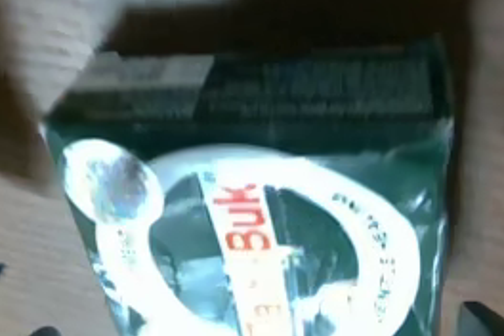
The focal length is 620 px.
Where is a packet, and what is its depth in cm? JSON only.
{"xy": [254, 163], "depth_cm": 8.7}
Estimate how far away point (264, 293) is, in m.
0.101
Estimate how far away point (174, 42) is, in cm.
11.1
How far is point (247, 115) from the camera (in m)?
0.087
